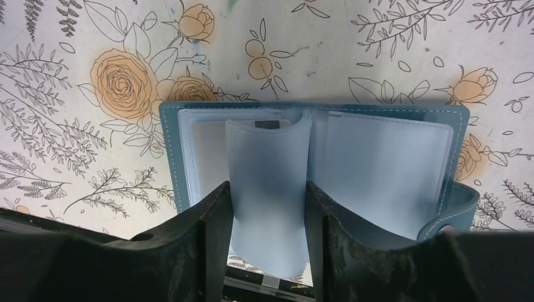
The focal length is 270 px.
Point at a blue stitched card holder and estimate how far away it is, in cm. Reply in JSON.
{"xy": [375, 152], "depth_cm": 13.5}
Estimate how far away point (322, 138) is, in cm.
14.0
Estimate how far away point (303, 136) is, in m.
0.128
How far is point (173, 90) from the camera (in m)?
0.151
